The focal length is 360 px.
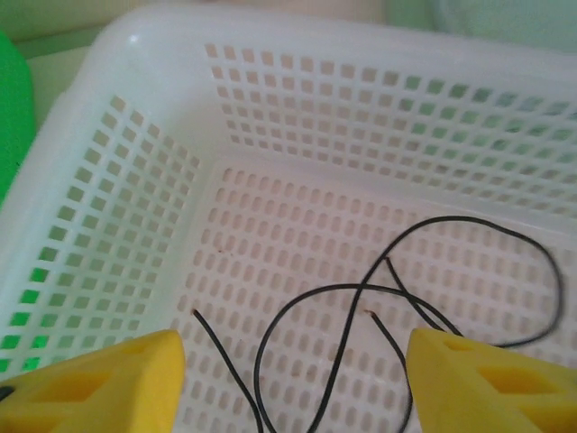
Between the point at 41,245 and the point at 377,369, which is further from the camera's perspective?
the point at 377,369

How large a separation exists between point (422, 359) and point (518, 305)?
166 mm

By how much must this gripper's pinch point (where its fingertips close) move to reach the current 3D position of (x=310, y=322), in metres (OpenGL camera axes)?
(0.012, -0.032, -0.129)

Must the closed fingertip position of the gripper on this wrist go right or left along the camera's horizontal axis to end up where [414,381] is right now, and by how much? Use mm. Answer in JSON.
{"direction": "right", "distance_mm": 30}

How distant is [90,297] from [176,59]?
5.35 inches

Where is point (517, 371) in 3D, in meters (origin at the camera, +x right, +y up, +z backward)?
(0.046, -0.031, -0.070)

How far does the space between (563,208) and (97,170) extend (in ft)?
0.857

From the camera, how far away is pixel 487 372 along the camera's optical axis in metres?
0.070

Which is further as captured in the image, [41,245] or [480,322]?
[480,322]

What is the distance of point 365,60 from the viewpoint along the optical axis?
16.4 centimetres

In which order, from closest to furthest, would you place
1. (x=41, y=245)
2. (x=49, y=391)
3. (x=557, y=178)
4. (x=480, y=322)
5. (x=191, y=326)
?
(x=49, y=391)
(x=41, y=245)
(x=557, y=178)
(x=480, y=322)
(x=191, y=326)

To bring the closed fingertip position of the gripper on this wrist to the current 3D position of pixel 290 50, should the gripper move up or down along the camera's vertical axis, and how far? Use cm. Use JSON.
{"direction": "up", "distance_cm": 11.5}

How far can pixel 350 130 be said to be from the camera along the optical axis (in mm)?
205

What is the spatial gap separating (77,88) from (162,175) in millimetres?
67

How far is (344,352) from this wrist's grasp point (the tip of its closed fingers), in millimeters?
135

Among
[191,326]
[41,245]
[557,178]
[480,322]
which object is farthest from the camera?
[191,326]

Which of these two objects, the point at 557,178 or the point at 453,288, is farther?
the point at 453,288

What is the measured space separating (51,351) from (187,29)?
0.576 feet

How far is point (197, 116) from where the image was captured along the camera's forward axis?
8.82 inches

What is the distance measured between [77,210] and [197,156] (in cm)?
8.9

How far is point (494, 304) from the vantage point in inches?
8.36

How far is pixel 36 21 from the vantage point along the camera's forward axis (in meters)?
0.332

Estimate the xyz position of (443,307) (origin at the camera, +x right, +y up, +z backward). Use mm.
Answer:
(94, -56, -216)

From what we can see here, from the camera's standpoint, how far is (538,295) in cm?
21.1

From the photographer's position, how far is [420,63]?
157mm

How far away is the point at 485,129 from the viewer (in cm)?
17.5

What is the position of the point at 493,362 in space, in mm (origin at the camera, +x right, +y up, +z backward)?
(42, -30, -71)
